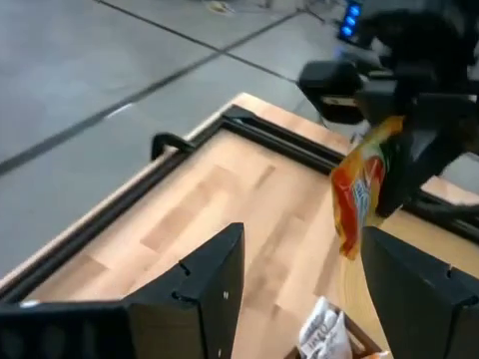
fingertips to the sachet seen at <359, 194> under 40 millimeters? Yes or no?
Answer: No.
